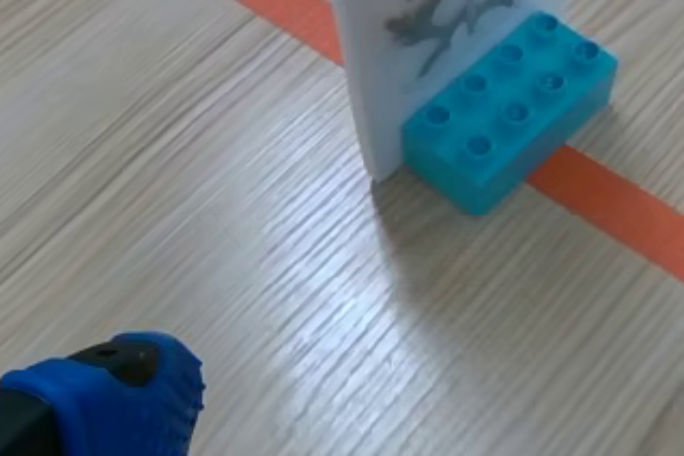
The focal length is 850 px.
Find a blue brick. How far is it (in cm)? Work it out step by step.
Position in the image: (530, 93)
Edge pixels: (431, 181), (586, 39)
Apparent size = sqrt((586 - 431)^2 + (181 - 39)^2) = 210 px
Real size: about 6.3 cm
Depth = focal length * real size / apparent size = 850 * 6.3 / 210 = 25.5 cm
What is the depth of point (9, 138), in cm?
28.4
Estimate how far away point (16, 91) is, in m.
0.293
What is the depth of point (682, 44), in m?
0.278
